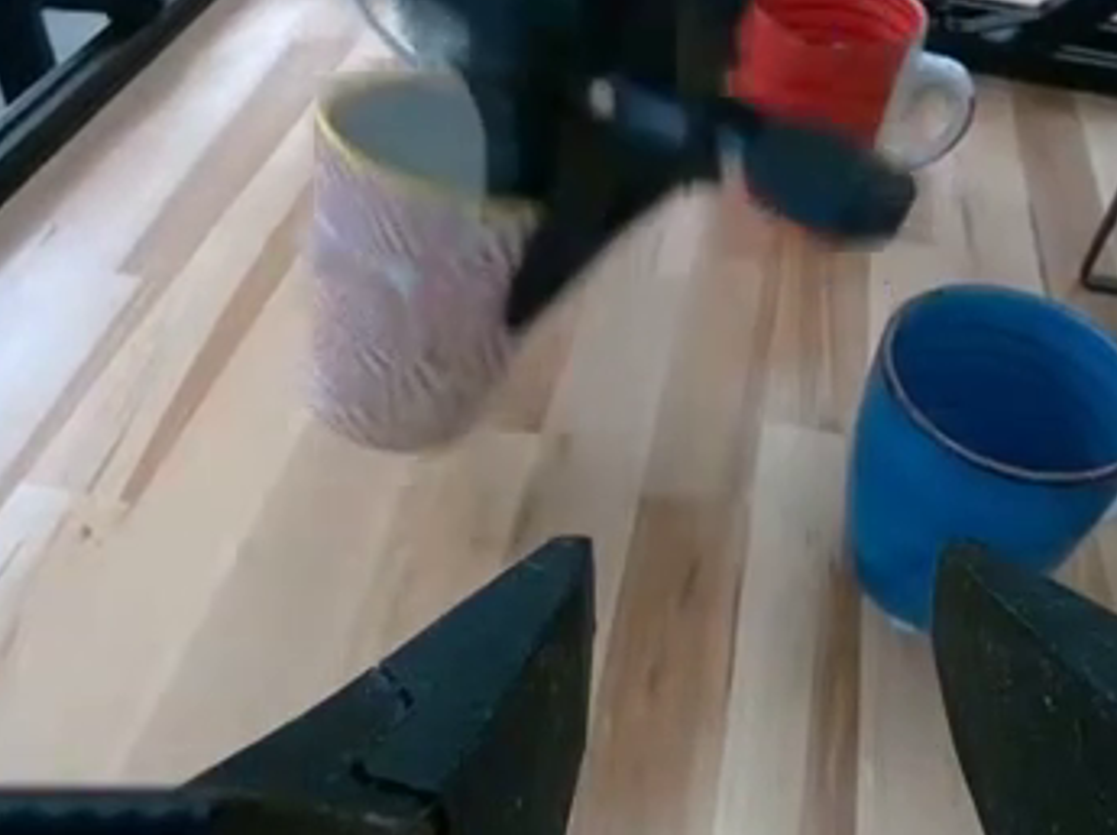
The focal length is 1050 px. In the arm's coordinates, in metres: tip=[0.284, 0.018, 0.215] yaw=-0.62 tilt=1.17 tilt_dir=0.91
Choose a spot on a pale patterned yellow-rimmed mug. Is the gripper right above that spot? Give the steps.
Pale patterned yellow-rimmed mug: at (403, 283)
Going straight down, the gripper lands: below the image
Error right in the image ≈ -0.084 m
Error up in the image ≈ 0.185 m
Image right, in the arm's axes = (cos(yaw), sin(yaw)) = (cos(-0.62), sin(-0.62)) = (0.814, -0.581)
Image up, in the arm's axes = (-sin(yaw), cos(yaw)) = (0.581, 0.814)
Move = error right * image right + error up * image up = -0.084 * (0.814, -0.581) + 0.185 * (0.581, 0.814) = (0.039, 0.199) m
New position = tip + move = (0.284, 0.018) + (0.039, 0.199) = (0.323, 0.217) m
Distance to move = sqrt(0.039^2 + 0.199^2) = 0.203 m
Lined up (within 0.02 m)? 0.203 >= 0.02, so no
